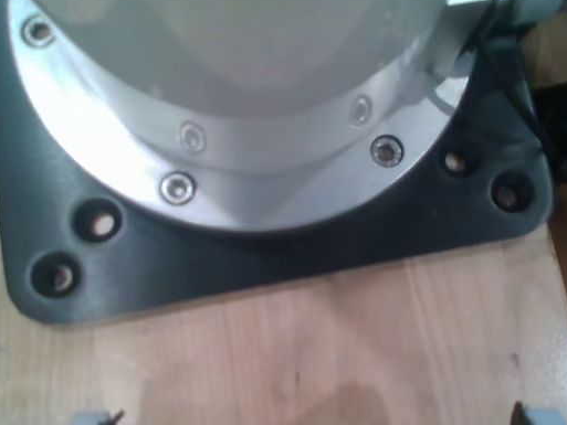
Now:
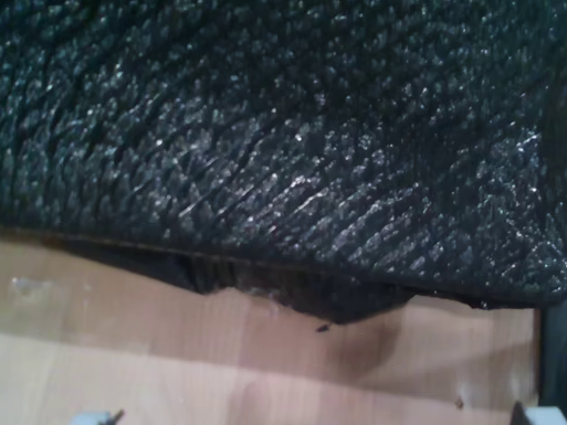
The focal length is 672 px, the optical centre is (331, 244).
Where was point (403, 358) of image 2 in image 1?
out of view
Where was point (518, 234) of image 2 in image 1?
out of view
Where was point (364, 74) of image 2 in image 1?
out of view
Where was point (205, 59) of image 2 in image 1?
out of view
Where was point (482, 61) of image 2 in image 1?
out of view
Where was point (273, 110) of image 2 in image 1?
out of view
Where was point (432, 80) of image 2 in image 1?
out of view
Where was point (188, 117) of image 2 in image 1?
out of view
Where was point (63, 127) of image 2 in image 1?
out of view
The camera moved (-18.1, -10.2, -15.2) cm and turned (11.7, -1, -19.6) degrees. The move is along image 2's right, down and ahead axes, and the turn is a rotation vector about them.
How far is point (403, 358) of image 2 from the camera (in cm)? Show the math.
Match in image 1: out of view, so can't triangulate
Estimated depth ≈ 33.6 cm
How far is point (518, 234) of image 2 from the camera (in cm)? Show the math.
Match in image 1: out of view, so can't triangulate
Estimated depth ≈ 25.9 cm
